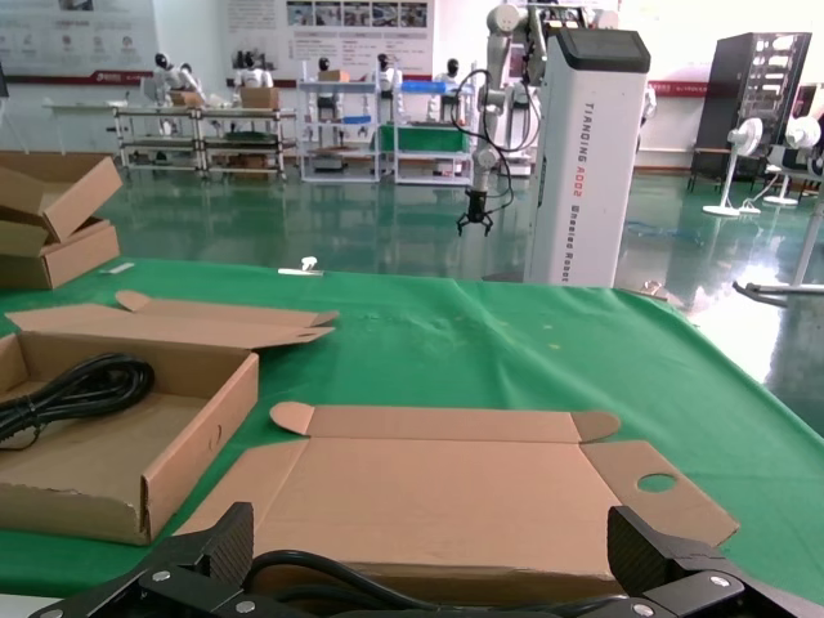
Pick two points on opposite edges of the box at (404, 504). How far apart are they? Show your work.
Actual size: about 34.6 cm
Opposite edges: (206, 498), (726, 514)
Apparent size = sqrt((726 - 206)^2 + (514 - 498)^2) = 520 px
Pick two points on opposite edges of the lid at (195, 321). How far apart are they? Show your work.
Actual size: about 32.2 cm
Opposite edges: (43, 309), (327, 332)
Apparent size = sqrt((327 - 43)^2 + (332 - 309)^2) = 285 px
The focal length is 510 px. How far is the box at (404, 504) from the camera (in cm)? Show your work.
Distance from the camera = focal length * actual size / apparent size = 510 * 34.6 / 520 = 33.9 cm
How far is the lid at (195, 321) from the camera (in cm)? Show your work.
Distance from the camera = focal length * actual size / apparent size = 510 * 32.2 / 285 = 57.6 cm
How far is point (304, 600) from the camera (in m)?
0.242
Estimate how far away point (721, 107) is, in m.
4.565
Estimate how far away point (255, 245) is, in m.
3.387
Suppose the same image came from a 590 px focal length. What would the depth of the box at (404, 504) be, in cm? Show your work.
Distance from the camera = focal length * actual size / apparent size = 590 * 34.6 / 520 = 39.3 cm
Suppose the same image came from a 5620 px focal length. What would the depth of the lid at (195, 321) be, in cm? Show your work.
Distance from the camera = focal length * actual size / apparent size = 5620 * 32.2 / 285 = 635.0 cm
